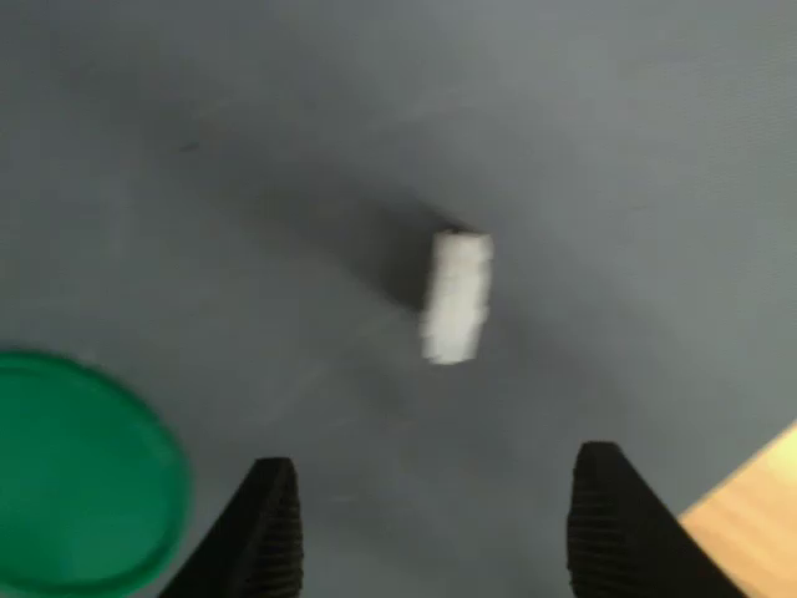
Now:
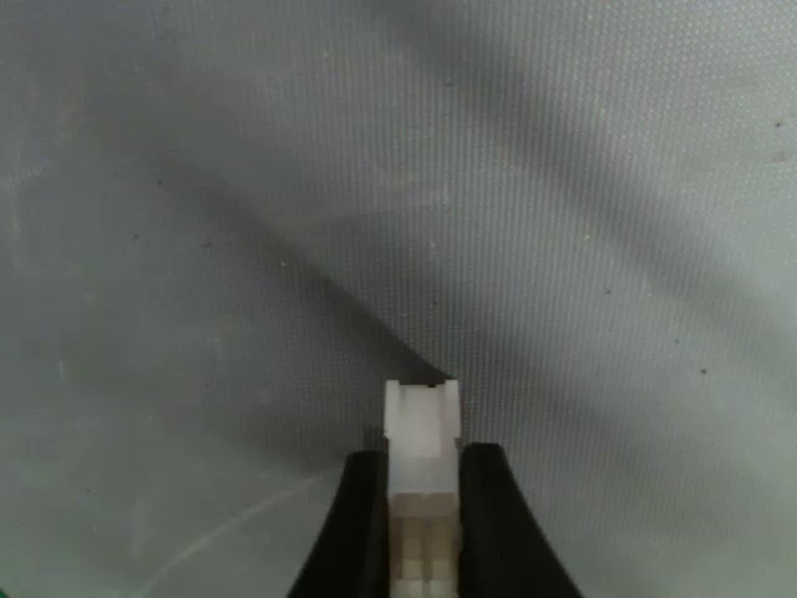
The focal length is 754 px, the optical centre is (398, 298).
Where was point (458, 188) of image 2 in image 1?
[469, 99]
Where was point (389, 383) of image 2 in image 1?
[437, 234]
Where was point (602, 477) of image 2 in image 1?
[571, 296]
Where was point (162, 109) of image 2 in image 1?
[289, 60]
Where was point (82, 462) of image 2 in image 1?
[224, 316]
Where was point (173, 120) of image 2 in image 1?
[296, 67]
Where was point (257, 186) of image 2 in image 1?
[346, 106]
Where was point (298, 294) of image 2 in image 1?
[370, 178]
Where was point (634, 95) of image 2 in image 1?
[568, 33]
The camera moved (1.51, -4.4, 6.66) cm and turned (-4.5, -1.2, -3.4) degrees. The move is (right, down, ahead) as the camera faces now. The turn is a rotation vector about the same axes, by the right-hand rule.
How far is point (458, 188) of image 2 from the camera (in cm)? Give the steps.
Same point in image 1: (469, 99)
Lens distortion: small
Corrected for the turn = (469, 99) rotated by (4.5, 1.2, 3.4) degrees = (501, 39)
Parallax in y = 39 − 188 = -149 px
Pixels from centre = 39 − 298 = -259 px
Depth = (focal length × move down − pixels from centre × move ahead) / parallax = (754 × (-4.4) − (-259) × 6.66) / (-149) = (-3317.6 − (-1724.94)) / (-149) = -1592.66 / (-149) = 10.7 cm
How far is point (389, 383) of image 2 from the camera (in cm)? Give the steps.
Same point in image 1: (437, 234)
Lens distortion: small
Corrected for the turn = (437, 234) rotated by (4.5, 1.2, 3.4) degrees = (459, 177)
Parallax in y = 177 − 383 = -206 px
Pixels from centre = 177 − 298 = -121 px
Depth = (focal length × move down − pixels from centre × move ahead) / parallax = (754 × (-4.4) − (-121) × 6.66) / (-206) = (-3317.6 − (-805.86)) / (-206) = -2511.74 / (-206) = 12.2 cm
